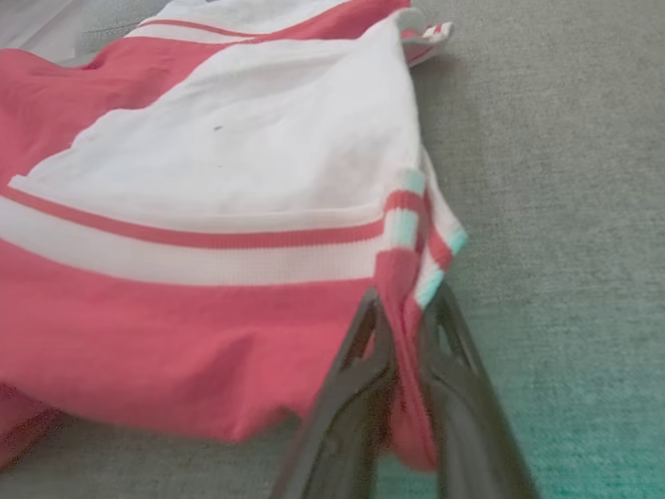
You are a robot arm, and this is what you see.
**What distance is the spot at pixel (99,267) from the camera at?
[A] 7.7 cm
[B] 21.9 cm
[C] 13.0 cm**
[C] 13.0 cm

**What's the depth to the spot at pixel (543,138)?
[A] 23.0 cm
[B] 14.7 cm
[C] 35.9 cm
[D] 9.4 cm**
[B] 14.7 cm

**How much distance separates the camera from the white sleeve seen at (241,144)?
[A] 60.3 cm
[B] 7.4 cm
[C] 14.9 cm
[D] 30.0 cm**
[C] 14.9 cm

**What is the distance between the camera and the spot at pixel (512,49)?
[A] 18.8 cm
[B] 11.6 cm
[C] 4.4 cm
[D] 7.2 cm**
[A] 18.8 cm

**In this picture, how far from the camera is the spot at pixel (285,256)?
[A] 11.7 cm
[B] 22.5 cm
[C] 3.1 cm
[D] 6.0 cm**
[A] 11.7 cm

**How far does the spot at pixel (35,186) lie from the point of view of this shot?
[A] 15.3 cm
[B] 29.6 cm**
[A] 15.3 cm

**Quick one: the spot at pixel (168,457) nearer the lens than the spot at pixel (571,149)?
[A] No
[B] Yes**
[B] Yes

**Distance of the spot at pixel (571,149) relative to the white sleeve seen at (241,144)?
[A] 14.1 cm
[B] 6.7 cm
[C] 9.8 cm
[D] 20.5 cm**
[C] 9.8 cm

